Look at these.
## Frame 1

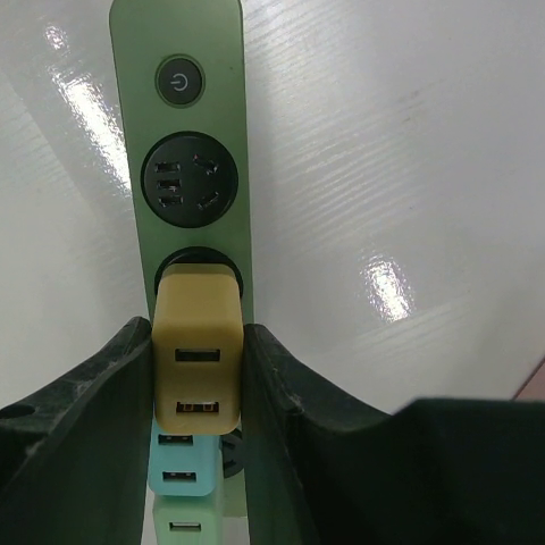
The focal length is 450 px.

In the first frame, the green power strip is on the left.
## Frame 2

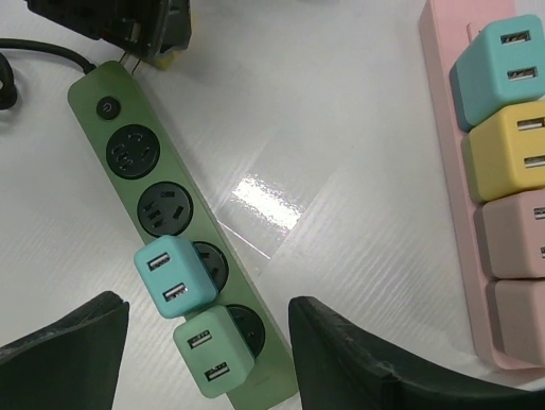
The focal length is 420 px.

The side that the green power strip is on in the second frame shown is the left.
